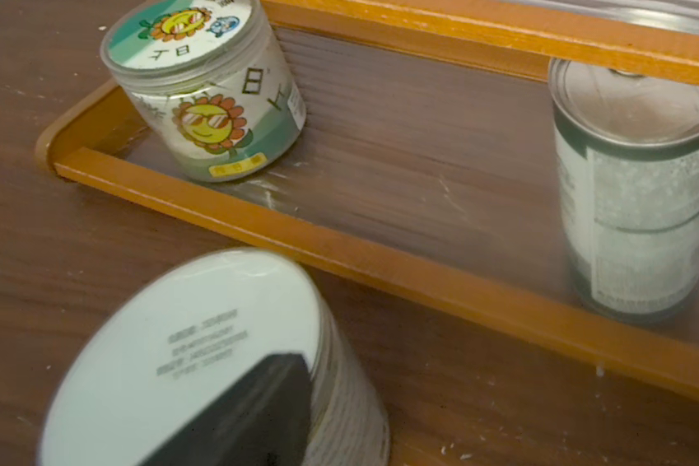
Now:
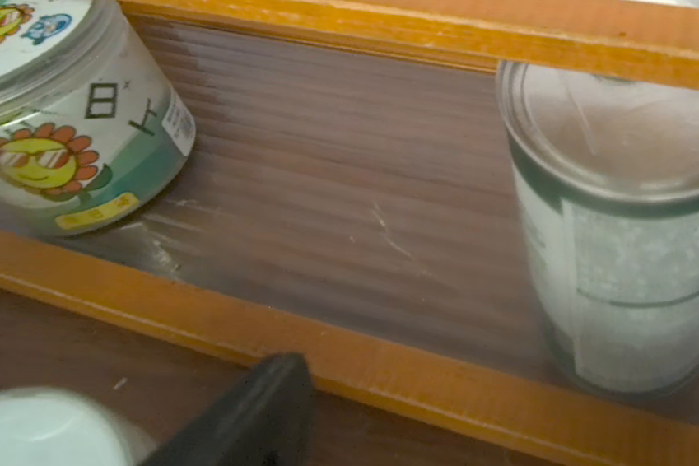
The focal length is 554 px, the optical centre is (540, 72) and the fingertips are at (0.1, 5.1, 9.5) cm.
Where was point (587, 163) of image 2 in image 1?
[604, 125]
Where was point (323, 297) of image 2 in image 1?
[401, 240]
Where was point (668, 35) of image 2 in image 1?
[658, 46]
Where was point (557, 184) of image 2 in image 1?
[584, 135]
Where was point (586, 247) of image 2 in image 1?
[601, 183]
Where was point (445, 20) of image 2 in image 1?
[520, 31]
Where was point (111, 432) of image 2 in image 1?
[305, 277]
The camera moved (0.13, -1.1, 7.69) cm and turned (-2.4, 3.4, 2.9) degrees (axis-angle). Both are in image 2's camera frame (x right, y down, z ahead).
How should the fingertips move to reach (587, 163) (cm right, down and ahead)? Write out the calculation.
Same point in image 1: (604, 125)
Lens distortion: small
Corrected for the turn = (604, 125) rotated by (2.4, -3.4, -2.9) degrees = (573, 99)
Parallax in y = 99 - 163 = -64 px
Pixels from centre = 99 - 72 = 27 px
Depth = (focal length * move down - pixels from centre * move ahead) / parallax = (554 * (-1.1) - 27 * 7.69) / (-64) = (-609.4 - 207.63) / (-64) = -817.03 / (-64) = 12.8 cm
Right of the camera = (x - centre x) * depth / focal length = (587 - 540) * 12.8 / 554 = 1.1 cm
Down from the camera = (y - centre y) * depth / focal length = (163 - 72) * 12.8 / 554 = 2.1 cm
From the fingertips = (right, down, depth) - fingertips = (1.1, 2.1, 12.8) - (0.1, 5.1, 9.5) = (1.0, -3.0, 3.3) cm
Between the fingers? no
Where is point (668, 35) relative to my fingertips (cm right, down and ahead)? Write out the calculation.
Same point in image 1: (658, 46)
Lens distortion: small
Corrected for the turn = (658, 46) rotated by (2.4, -3.4, -2.9) degrees = (622, 18)
Parallax in x = 622 - 668 = -46 px
Pixels from centre = 622 - 540 = 82 px
Depth = (focal length * move right - pixels from centre * move ahead) / parallax = (554 * 0.13 - 82 * 7.69) / (-46) = (72.02 - 630.58) / (-46) = -558.56 / (-46) = 12.1 cm
Right of the camera = (x - centre x) * depth / focal length = (668 - 540) * 12.1 / 554 = 2.8 cm
Down from the camera = (y - centre y) * depth / focal length = (35 - 72) * 12.1 / 554 = -0.8 cm
From the fingertips = (right, down, depth) - fingertips = (2.8, -0.8, 12.1) - (0.1, 5.1, 9.5) = (2.7, -5.9, 2.6) cm
Between the fingers? no
